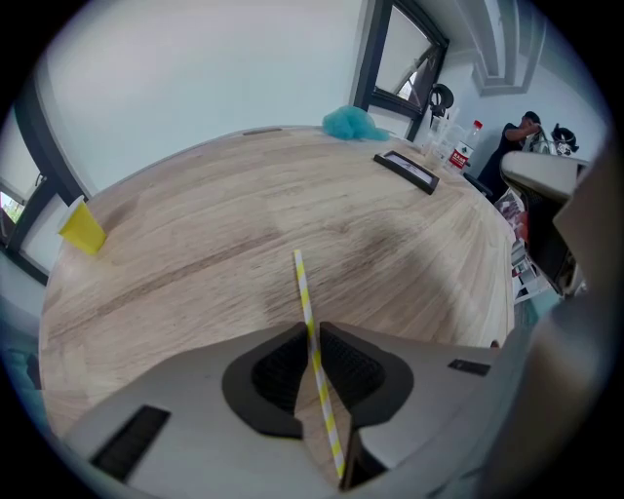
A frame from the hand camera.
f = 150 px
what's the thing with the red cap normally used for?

Holding a drink

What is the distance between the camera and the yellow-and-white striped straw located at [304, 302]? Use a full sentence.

The range from the camera to the yellow-and-white striped straw located at [304, 302] is 11.2 cm.

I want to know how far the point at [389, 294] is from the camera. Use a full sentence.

From the lens, the point at [389, 294] is about 12.1 cm away.

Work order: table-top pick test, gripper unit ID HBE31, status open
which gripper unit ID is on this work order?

The gripper unit ID is HBE31.

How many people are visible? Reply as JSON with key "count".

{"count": 1}

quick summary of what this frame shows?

A gripper's jaws are around a striped straw over a light wooden table, with a few items along the table's edges and someone in the background.

